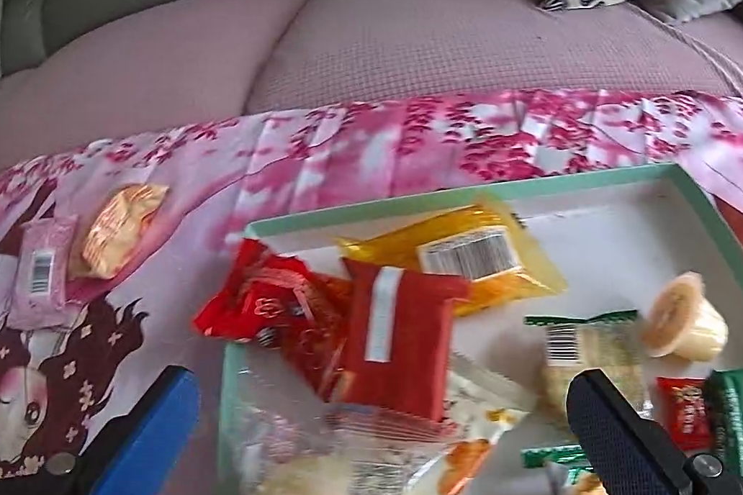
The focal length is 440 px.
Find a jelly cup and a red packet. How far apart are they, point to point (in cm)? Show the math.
Jelly cup: at (685, 321), depth ≈ 17.1 cm
Red packet: at (401, 344), depth ≈ 16.8 cm
Difference in the image plane ≈ 13.6 cm
Depth difference = 17.1 - 16.8 = 0.3 cm
Distance = √(difference in the image plane² + depth difference²) = √(13.6² + 0.3²) = 13.6 cm
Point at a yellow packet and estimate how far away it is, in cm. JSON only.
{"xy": [459, 257], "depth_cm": 20.6}
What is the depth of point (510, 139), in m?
0.321
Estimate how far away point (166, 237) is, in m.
0.311
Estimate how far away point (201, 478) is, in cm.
19.3
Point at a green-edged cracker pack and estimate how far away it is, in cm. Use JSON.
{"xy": [588, 344], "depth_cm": 19.0}
